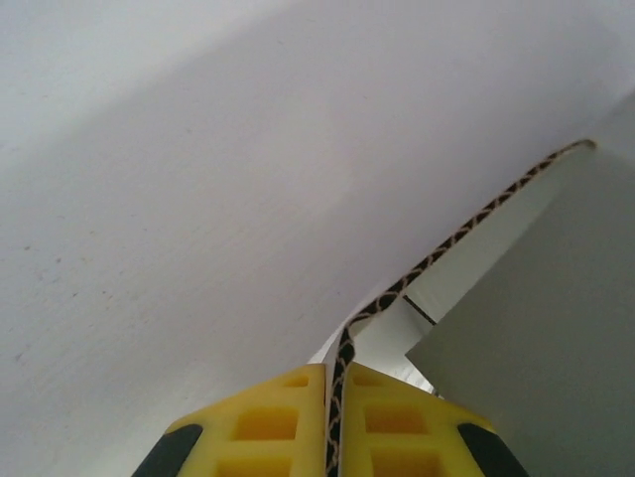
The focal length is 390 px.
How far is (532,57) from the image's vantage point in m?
0.204

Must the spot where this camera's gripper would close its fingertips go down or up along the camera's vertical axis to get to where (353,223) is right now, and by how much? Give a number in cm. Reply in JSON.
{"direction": "up", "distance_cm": 4.1}

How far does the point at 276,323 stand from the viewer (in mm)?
141

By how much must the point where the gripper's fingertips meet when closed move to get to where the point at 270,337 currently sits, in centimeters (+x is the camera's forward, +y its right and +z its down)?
(4.7, -1.8, 0.1)

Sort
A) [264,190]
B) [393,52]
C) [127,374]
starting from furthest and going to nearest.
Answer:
[393,52]
[264,190]
[127,374]

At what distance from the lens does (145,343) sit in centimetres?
12.7

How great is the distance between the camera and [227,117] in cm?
14.6

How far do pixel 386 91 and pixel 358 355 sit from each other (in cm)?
11.2

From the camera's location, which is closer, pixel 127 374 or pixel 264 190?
pixel 127 374

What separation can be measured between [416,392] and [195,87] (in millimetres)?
127

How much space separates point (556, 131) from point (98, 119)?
8.36 inches

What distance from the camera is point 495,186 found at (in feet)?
0.601

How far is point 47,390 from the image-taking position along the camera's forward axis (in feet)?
0.382

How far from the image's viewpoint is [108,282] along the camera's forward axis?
126mm

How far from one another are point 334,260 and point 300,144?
1.88 inches

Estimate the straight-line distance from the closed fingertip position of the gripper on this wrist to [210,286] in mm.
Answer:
60

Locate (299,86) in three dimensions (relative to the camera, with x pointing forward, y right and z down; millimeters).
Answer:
(158, -6, -61)

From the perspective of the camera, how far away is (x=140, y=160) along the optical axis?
0.134 meters

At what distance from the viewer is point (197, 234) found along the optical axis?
0.449 feet

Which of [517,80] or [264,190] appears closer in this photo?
[264,190]

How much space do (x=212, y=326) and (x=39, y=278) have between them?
56 mm

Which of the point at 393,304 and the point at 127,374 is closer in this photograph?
the point at 127,374

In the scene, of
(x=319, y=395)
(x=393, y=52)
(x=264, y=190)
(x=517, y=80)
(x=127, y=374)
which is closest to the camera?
(x=319, y=395)

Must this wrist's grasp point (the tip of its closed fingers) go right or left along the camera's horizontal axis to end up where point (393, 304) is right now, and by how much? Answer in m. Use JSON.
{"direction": "right", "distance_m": 0.030}

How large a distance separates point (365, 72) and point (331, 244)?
7.8cm

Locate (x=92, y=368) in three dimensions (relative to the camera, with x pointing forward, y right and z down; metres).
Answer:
(0.121, -0.070, 0.041)

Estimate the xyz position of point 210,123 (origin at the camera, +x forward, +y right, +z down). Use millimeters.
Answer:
(144, -39, -42)
